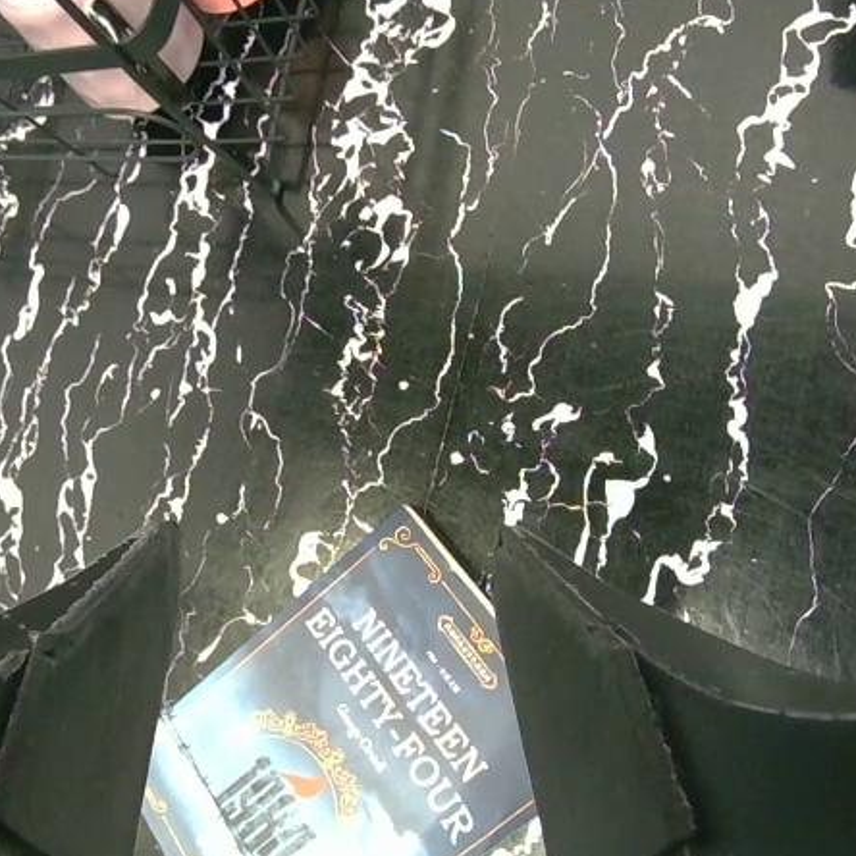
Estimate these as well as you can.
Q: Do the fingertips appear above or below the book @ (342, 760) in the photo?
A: The fingertips appear above the book @ (342, 760) in the photo.
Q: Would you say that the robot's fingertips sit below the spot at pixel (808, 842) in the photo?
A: No.
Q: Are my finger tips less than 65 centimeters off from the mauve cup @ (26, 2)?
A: Yes
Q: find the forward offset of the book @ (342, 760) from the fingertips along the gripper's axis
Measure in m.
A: 0.035 meters more.
